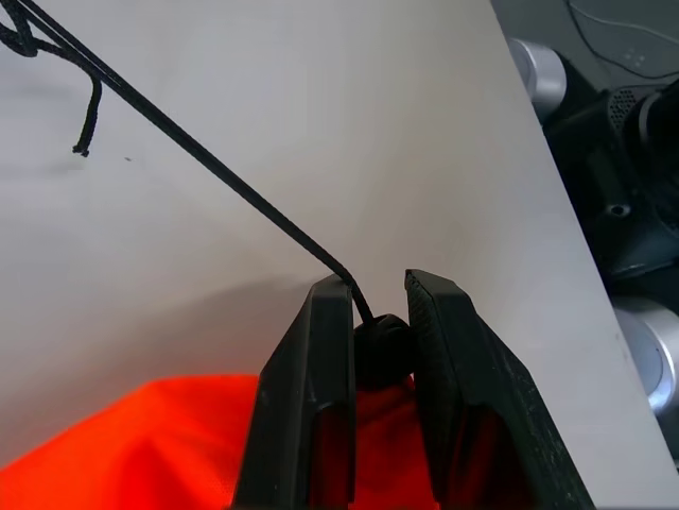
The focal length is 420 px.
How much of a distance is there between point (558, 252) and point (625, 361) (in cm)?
4.6

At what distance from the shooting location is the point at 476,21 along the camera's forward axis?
19.0 cm

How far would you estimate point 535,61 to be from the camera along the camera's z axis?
333 mm

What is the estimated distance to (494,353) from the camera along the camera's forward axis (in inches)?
2.69

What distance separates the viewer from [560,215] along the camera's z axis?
165mm

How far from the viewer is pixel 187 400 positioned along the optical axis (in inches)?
3.54

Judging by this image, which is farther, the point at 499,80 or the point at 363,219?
the point at 499,80

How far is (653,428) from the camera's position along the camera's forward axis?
144 millimetres

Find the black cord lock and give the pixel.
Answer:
[381, 343]

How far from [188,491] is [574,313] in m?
0.137

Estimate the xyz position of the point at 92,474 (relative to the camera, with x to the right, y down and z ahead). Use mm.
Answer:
(-49, 43, 82)

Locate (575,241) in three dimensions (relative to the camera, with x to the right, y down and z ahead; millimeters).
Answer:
(92, -6, 162)

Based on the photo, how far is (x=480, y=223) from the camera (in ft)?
0.501

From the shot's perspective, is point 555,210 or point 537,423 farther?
point 555,210

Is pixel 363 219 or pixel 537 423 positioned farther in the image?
pixel 363 219

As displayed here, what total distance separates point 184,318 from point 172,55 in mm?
94

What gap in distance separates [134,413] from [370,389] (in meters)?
0.050

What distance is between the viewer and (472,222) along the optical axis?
5.98 inches
